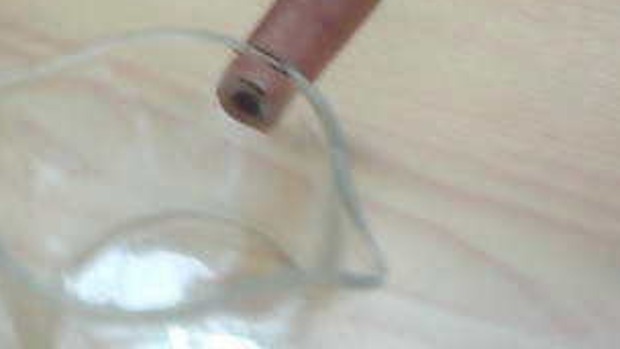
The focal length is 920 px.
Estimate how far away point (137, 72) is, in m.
0.235
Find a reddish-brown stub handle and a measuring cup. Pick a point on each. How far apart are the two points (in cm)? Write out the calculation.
Reddish-brown stub handle: pixel (327, 1), depth ≈ 18.4 cm
Measuring cup: pixel (168, 241), depth ≈ 20.2 cm
Difference across the image ≈ 5.9 cm
Depth difference = 20.2 - 18.4 = 1.8 cm
Straight-line distance = √(difference across the image² + depth difference²) = √(5.9² + 1.8²) = 6.2 cm
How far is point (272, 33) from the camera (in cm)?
17.9
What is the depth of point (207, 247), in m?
0.201
